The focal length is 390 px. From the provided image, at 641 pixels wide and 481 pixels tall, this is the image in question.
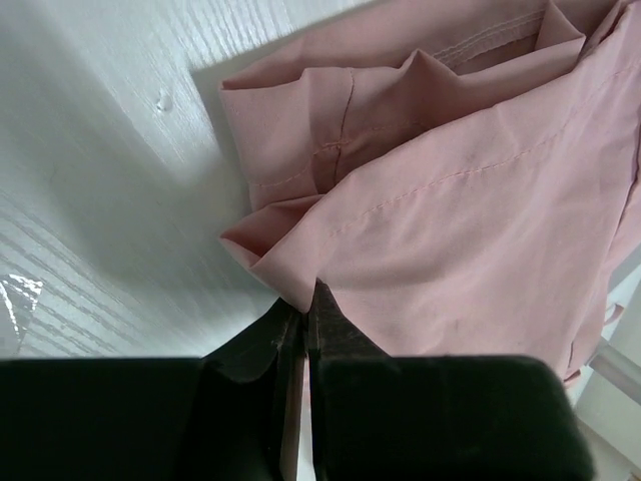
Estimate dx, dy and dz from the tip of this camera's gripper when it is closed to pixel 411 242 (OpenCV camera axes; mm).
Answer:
(42, -18, 12)

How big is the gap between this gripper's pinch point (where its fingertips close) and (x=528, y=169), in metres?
0.12

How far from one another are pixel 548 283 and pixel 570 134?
97mm

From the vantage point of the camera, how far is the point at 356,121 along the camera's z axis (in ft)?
0.42

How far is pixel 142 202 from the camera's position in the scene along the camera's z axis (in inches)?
4.04

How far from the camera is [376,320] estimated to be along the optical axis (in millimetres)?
172

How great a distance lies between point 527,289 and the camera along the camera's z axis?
0.24 metres

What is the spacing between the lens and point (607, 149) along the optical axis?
0.758ft

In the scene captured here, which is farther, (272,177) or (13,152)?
(272,177)

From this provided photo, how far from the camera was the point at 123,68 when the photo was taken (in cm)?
8.4

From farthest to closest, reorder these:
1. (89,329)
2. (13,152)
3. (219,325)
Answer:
(219,325) → (89,329) → (13,152)

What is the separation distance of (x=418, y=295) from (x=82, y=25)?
5.99 inches

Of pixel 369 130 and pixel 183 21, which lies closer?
pixel 183 21

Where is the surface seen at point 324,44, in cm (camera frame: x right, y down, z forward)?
(0.0, -5.6, 10.9)

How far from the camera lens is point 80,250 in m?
0.10

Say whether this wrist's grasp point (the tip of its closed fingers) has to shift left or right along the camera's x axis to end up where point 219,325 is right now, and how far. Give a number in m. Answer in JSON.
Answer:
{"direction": "left", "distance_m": 0.032}

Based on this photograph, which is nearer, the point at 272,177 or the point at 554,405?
the point at 554,405

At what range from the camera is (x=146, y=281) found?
0.381ft

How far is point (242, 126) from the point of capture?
106 millimetres

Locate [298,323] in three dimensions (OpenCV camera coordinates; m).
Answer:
(-0.006, 0.020, 0.100)

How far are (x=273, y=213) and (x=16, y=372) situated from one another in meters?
0.09

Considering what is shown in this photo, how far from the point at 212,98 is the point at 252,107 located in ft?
0.04

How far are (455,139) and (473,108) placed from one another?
0.55 inches

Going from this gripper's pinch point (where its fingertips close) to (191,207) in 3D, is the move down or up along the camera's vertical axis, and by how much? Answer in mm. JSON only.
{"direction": "up", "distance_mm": 27}

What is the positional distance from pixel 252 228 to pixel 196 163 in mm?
27

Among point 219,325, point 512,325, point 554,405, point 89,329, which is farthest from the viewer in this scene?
point 512,325

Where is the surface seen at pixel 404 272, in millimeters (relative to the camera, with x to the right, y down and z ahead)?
(34, 11, 168)
